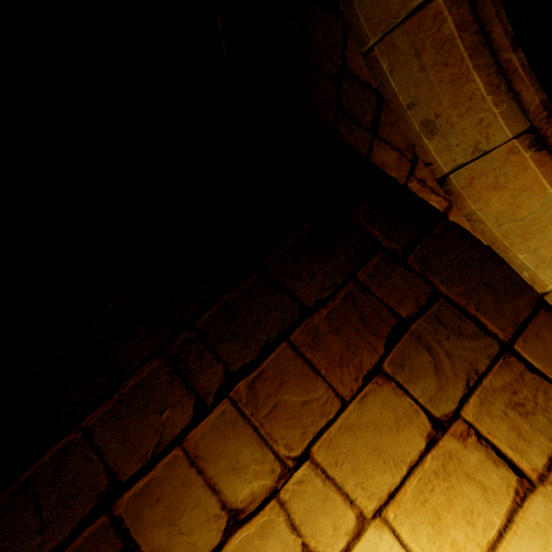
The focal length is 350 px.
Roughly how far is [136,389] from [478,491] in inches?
60.3

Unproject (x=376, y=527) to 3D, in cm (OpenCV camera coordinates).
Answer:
(40, 100, 143)

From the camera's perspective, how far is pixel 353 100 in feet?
5.97

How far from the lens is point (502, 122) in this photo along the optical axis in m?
1.19

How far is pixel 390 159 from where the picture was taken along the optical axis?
1.92 meters

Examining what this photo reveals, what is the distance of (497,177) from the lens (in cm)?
136

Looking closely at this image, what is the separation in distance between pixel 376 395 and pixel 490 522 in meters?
0.61

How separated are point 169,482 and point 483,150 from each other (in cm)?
187

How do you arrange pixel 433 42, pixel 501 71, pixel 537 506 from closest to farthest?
pixel 501 71 → pixel 433 42 → pixel 537 506

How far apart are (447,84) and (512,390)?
1327 mm

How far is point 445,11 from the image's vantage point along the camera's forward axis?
108 centimetres

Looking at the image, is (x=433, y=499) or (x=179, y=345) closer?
(x=433, y=499)

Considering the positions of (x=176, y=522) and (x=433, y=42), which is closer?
(x=433, y=42)

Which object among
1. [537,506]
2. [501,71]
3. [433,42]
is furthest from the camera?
[537,506]

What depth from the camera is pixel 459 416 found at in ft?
5.06

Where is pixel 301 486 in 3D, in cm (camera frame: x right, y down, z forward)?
(11, 87, 149)

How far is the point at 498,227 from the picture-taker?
5.03 feet

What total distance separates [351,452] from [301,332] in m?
0.55

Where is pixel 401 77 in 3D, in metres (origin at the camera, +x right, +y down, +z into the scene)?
(0.51, -0.81, 1.37)

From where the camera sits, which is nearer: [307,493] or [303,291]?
[307,493]

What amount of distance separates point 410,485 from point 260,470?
625 millimetres

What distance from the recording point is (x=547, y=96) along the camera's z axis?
1031 mm

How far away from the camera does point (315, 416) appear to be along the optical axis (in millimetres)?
1581
